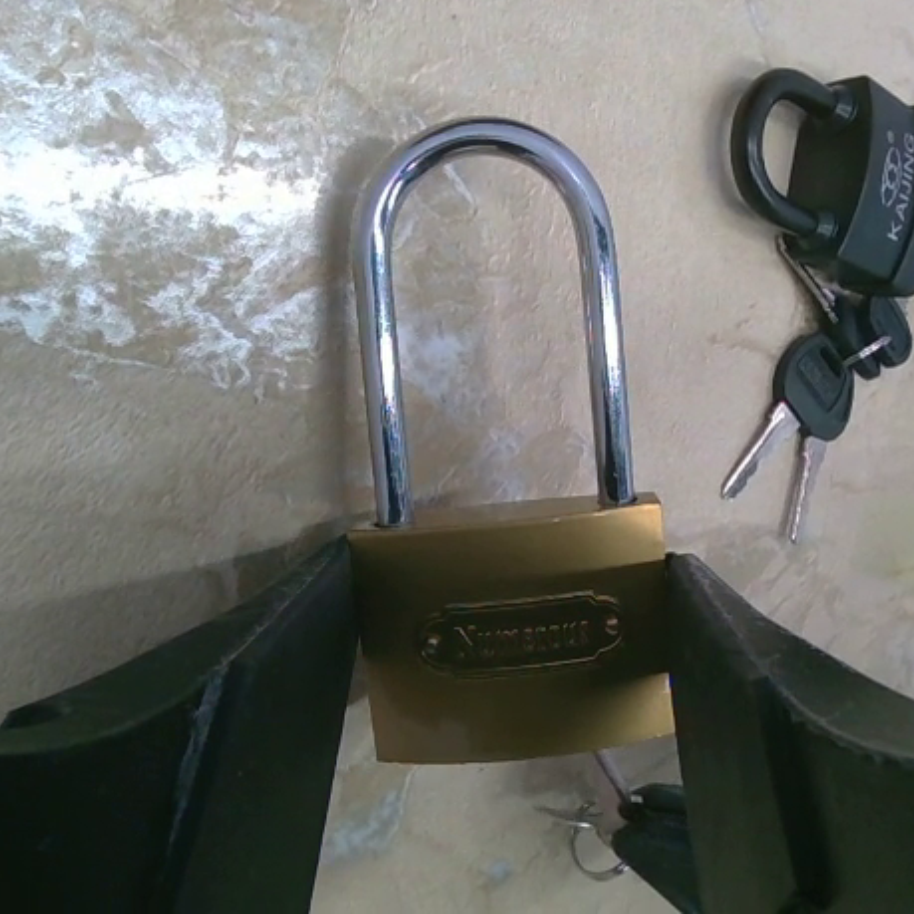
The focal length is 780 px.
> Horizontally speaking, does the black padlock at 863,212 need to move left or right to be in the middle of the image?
left
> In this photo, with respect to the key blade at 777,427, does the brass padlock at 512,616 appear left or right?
left
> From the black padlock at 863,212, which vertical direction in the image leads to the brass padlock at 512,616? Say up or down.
down
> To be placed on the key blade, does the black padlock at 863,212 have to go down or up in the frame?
down
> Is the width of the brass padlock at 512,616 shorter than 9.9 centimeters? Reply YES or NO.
YES
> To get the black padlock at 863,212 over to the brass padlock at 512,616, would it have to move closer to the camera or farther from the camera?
closer
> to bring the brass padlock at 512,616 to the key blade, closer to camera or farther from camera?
farther
